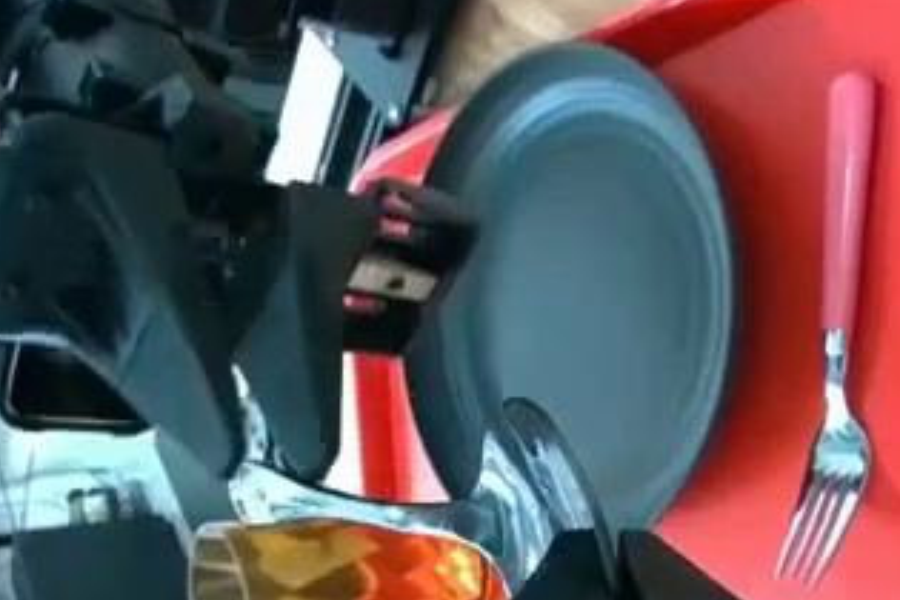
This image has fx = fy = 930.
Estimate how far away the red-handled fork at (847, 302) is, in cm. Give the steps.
Real size ≈ 20.0 cm
Edge pixels: (815, 587), (873, 79)
Apparent size = √((873 - 815)² + (587 - 79)²) = 511 px
Depth = focal length × real size / apparent size = 930 × 20.0 / 511 = 36.4 cm
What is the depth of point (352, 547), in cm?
49.7
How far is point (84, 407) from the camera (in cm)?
27.4
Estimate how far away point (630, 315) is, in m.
0.441
